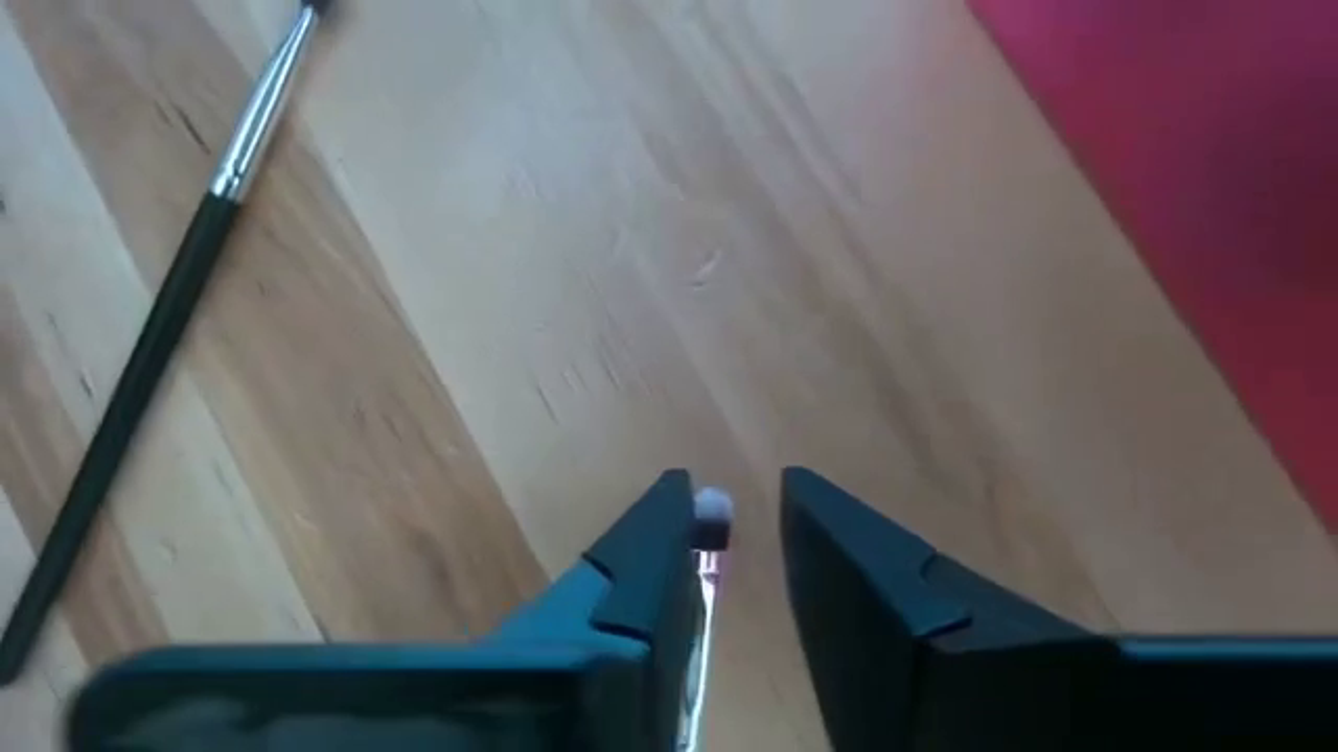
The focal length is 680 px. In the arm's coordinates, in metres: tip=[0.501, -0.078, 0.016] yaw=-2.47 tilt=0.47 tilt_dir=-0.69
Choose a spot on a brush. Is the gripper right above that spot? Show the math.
Brush: pixel (220, 205)
Going straight down, the gripper lands at: (749, 483)
Error right in the picture ≈ -0.104 m
Error up in the picture ≈ 0.054 m
Picture right, in the arm's axes = (cos(yaw), sin(yaw)) = (cos(-2.47), sin(-2.47)) = (-0.783, -0.622)
Picture up, in the arm's axes = (-sin(yaw), cos(yaw)) = (0.622, -0.783)
Move = error right × picture right + error up × picture up = -0.104 × (-0.783, -0.622) + 0.054 × (0.622, -0.783) = (0.115, 0.022) m
Goal = tip + move = (0.501, -0.078) + (0.115, 0.022) = (0.616, -0.056) m
Length of the move = √(0.115² + 0.022²) = 0.117 m
Lined up (within 0.02 m)? 0.117 ≥ 0.02, so no
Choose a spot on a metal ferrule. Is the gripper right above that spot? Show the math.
Metal ferrule: pixel (254, 134)
Going straight down, the gripper lands at: (749, 483)
Error right in the picture ≈ -0.098 m
Error up in the picture ≈ 0.068 m
Picture right, in the arm's axes = (cos(yaw), sin(yaw)) = (cos(-2.47), sin(-2.47)) = (-0.783, -0.622)
Picture up, in the arm's axes = (-sin(yaw), cos(yaw)) = (0.622, -0.783)
Move = error right × picture right + error up × picture up = -0.098 × (-0.783, -0.622) + 0.068 × (0.622, -0.783) = (0.119, 0.008) m
Goal = tip + move = (0.501, -0.078) + (0.119, 0.008) = (0.620, -0.070) m
Length of the move = √(0.119² + 0.008²) = 0.119 m
Lined up (within 0.02 m)? 0.119 ≥ 0.02, so no
